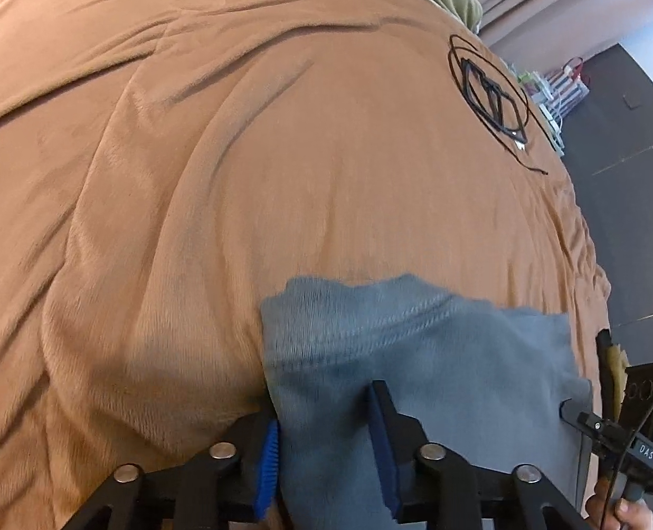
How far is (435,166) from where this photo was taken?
23.2 centimetres

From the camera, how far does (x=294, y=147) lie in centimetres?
15.6

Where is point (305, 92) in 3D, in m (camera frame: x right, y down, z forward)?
(-0.013, -0.108, 0.181)

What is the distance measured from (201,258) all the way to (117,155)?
59 mm

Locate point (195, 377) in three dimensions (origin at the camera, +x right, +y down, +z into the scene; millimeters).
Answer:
(-41, 34, 90)

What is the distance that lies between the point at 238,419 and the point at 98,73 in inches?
6.84

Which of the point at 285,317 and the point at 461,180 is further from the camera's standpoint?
the point at 461,180

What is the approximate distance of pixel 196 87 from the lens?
0.457ft

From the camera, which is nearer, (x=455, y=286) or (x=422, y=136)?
(x=455, y=286)

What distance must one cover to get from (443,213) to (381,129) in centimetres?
7.1

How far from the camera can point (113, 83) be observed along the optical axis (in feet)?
0.38

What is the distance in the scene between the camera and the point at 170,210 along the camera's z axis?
10.7 cm

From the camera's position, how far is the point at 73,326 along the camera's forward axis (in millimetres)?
75

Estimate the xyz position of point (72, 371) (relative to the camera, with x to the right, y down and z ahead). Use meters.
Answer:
(-0.074, 0.028, 0.069)

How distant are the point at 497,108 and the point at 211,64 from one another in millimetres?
444

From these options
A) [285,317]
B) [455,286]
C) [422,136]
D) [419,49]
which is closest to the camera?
[285,317]

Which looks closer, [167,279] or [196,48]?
[167,279]

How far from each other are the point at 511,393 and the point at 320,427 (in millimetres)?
120

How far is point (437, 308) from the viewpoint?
0.14 metres

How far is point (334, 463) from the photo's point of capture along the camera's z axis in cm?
10.0

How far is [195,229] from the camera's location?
0.11 metres

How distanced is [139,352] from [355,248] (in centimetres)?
10.3

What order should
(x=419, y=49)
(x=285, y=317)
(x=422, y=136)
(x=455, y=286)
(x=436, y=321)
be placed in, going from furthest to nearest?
(x=419, y=49) → (x=422, y=136) → (x=455, y=286) → (x=436, y=321) → (x=285, y=317)
